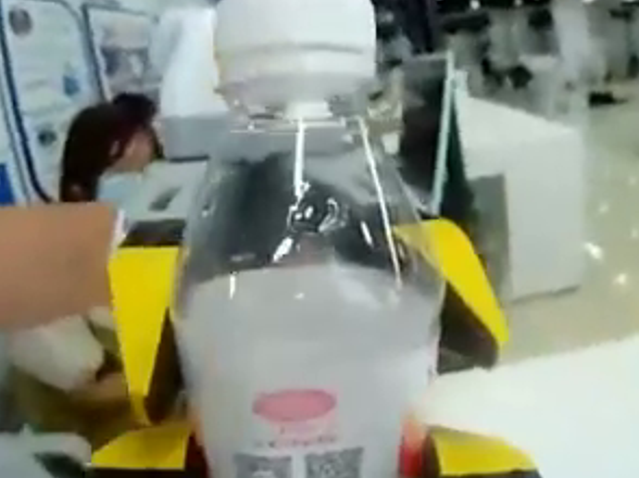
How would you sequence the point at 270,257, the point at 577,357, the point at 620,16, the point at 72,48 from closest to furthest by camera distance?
1. the point at 270,257
2. the point at 577,357
3. the point at 72,48
4. the point at 620,16

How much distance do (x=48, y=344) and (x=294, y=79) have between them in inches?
30.42

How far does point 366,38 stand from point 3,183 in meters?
1.946

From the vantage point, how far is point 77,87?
2108mm

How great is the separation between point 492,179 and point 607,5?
12.999 ft

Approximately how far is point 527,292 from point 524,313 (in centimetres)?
11.5

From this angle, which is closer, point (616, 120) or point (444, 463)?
point (444, 463)

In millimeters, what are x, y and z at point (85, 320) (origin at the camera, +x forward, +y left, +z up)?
(727, 408, -145)

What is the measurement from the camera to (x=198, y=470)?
0.087 metres

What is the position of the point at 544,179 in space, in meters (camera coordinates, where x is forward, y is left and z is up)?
(1.745, -0.933, 0.243)

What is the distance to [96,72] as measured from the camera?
2.296 m

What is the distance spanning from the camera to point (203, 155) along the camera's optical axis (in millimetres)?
176

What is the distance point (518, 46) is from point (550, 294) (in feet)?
11.846

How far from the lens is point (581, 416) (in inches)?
16.95

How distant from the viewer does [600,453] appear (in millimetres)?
375

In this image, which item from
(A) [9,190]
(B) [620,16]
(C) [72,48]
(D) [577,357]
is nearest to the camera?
(D) [577,357]

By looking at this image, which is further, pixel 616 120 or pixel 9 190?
pixel 616 120

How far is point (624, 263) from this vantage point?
2.172 metres

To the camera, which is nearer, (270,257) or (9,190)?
(270,257)

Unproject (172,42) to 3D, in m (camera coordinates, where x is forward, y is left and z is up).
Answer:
(0.172, 0.060, 0.081)

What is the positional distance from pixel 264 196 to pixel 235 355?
27 millimetres

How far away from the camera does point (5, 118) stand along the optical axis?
1563mm

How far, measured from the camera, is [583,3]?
4.000m
